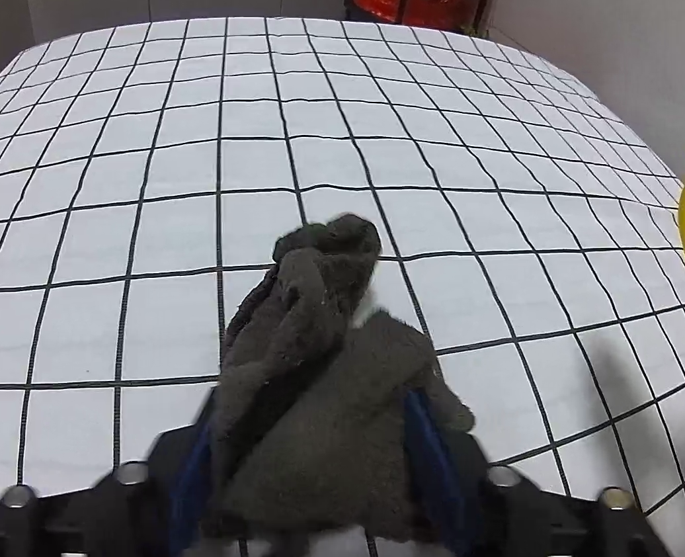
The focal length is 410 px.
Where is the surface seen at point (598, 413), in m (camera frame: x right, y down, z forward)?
(0.111, 0.056, 0.143)

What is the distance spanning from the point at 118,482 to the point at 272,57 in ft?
1.060

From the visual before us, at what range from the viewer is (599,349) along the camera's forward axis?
16.4cm

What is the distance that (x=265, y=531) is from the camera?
0.101 m

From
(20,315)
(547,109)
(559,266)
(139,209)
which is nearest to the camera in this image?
(20,315)

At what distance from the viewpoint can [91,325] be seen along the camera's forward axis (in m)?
0.134

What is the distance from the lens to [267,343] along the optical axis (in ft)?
0.337

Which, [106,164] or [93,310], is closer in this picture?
[93,310]

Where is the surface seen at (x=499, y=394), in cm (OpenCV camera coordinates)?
(6.0, 4.3, 14.2)

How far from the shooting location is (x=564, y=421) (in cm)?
13.9

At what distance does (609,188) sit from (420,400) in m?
0.266

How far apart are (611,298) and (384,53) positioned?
28.9 centimetres

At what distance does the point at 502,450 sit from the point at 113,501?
12.4 cm

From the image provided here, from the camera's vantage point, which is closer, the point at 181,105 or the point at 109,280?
the point at 109,280

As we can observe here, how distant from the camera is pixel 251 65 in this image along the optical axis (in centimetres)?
28.5

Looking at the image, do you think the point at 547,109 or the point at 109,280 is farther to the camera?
the point at 547,109

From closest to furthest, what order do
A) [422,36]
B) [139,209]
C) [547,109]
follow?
1. [139,209]
2. [547,109]
3. [422,36]

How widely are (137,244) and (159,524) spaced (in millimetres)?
130

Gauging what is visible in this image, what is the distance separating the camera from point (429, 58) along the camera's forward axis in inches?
13.84

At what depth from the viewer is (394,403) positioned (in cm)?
10.7

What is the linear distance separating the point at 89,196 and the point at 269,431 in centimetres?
15.7

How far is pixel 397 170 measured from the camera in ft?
0.716

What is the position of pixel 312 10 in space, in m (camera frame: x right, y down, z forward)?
(-0.071, -0.737, 0.939)
